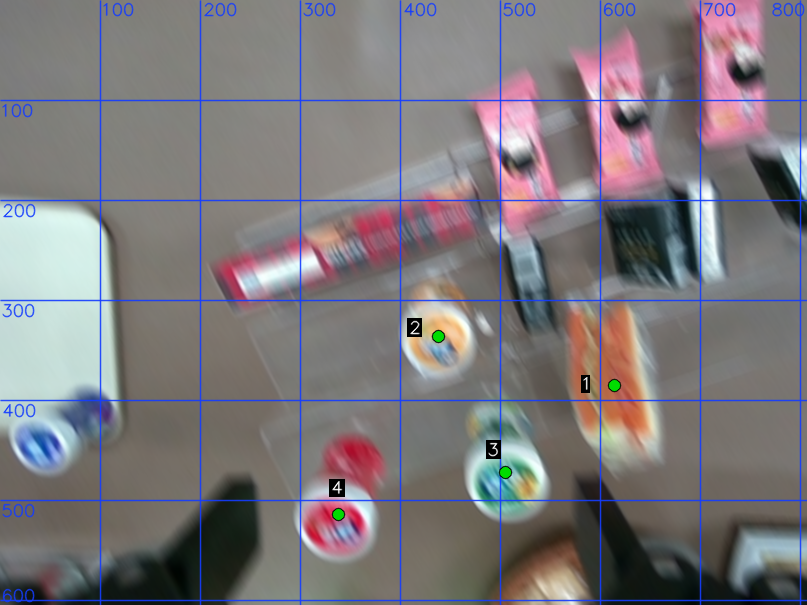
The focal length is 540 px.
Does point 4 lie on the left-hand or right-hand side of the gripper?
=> left
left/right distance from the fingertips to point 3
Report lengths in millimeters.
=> 44 to the right
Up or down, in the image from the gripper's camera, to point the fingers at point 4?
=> down
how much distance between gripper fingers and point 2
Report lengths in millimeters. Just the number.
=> 261
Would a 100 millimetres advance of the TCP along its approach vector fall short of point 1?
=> Yes.
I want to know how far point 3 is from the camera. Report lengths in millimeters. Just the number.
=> 374
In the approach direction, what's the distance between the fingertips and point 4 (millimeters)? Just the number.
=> 215
